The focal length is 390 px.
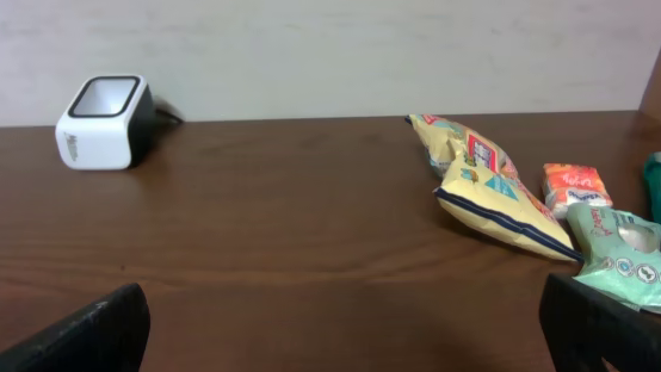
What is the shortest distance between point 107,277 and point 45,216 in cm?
13.8

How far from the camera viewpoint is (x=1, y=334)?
0.284 m

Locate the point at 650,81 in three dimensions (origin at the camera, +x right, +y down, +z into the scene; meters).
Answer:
(0.513, -0.167, 0.601)

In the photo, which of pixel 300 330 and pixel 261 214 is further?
pixel 261 214

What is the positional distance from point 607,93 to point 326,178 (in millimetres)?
504

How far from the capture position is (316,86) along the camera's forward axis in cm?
58.4

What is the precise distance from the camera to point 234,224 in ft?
1.273

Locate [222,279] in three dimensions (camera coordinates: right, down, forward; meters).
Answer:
(-0.090, 0.078, 0.326)

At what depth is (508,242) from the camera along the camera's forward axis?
33.8 centimetres

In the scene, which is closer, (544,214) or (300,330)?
(300,330)

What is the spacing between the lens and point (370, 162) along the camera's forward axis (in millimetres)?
487

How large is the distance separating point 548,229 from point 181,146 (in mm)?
452

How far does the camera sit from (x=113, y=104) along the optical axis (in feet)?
1.552

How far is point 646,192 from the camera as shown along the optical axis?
0.423 m

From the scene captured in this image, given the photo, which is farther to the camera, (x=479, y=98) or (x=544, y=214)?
(x=479, y=98)

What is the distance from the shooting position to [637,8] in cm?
54.5

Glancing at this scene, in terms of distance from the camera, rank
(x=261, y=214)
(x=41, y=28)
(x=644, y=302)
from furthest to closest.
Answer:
(x=41, y=28)
(x=261, y=214)
(x=644, y=302)

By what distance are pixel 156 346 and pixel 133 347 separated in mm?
219

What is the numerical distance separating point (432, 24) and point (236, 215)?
0.385 meters

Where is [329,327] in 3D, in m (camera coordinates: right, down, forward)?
(0.000, 0.102, 0.283)

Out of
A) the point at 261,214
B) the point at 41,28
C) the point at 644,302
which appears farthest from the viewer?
the point at 41,28

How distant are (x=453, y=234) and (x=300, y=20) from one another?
358 millimetres

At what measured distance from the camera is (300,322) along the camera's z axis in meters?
0.288
